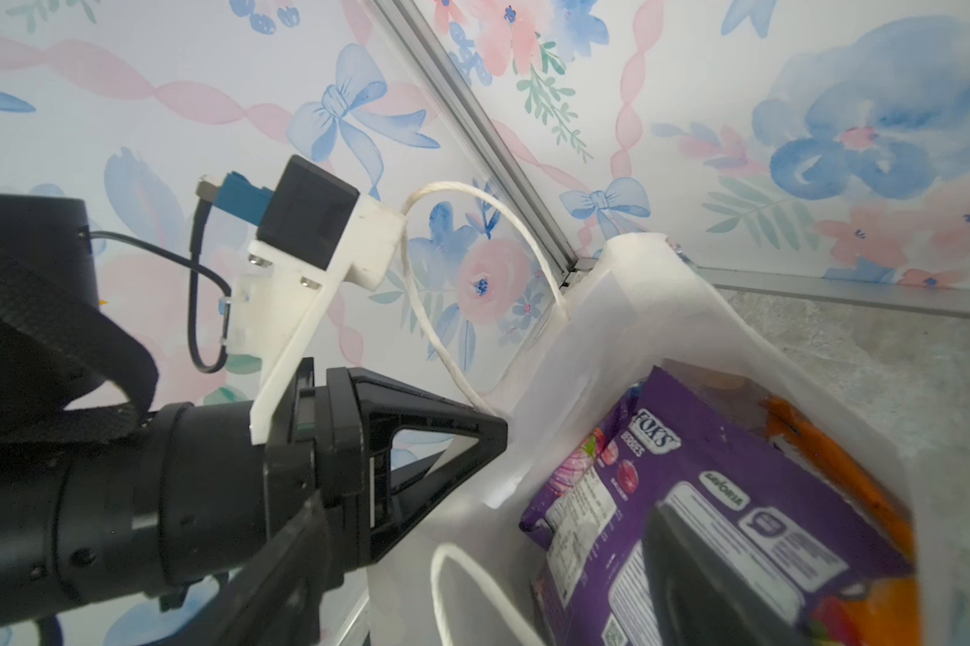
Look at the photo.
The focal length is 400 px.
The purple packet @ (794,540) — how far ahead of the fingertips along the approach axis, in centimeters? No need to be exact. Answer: ~2 centimeters
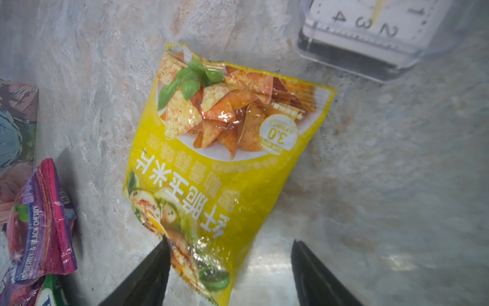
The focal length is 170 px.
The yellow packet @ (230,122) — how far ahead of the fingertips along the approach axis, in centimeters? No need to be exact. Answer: ~4 centimeters
